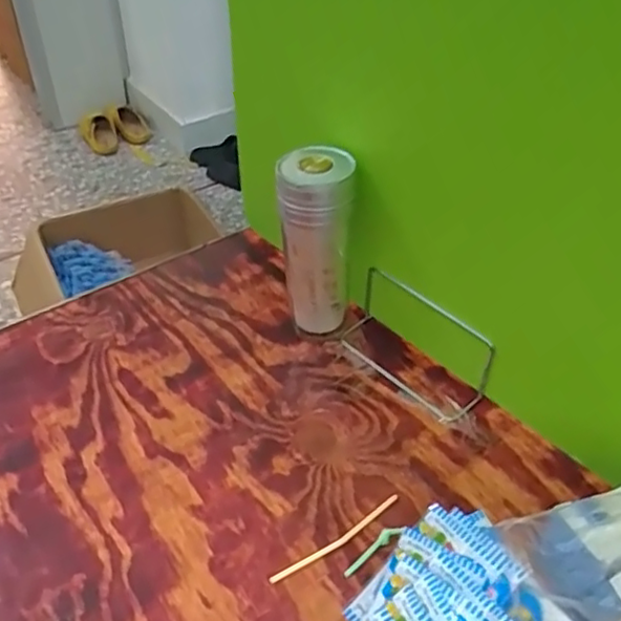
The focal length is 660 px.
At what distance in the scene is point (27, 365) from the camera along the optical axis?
0.643 metres

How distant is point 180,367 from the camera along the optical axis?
64.4 centimetres

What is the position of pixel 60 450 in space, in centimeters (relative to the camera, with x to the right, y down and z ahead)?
(-21.9, 12.2, 57.8)

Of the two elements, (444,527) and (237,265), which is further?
(237,265)

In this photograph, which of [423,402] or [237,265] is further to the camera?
[237,265]

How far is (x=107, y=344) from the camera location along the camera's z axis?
669 mm

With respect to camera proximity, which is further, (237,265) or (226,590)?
(237,265)

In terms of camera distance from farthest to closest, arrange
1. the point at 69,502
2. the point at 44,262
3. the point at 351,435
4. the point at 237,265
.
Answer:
1. the point at 44,262
2. the point at 237,265
3. the point at 351,435
4. the point at 69,502

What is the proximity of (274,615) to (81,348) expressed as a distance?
32.9 cm

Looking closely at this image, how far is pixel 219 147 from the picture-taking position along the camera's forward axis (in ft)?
6.302

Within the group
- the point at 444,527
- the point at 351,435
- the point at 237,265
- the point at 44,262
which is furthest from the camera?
the point at 44,262

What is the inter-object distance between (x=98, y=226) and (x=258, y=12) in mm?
675

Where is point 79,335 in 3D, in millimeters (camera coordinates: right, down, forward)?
(-237, 25, 677)

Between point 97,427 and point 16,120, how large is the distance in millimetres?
1959

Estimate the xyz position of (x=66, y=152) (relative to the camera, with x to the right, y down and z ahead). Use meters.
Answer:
(-0.745, -0.482, 2.019)

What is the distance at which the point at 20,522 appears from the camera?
530 millimetres

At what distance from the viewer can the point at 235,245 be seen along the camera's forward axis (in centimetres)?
79.7

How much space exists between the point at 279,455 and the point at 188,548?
0.358 ft

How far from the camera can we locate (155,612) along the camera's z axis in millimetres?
475

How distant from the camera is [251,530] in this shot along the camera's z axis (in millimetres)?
523

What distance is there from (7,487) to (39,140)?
5.755 feet

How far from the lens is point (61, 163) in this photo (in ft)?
6.587

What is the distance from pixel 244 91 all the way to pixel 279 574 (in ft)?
1.512
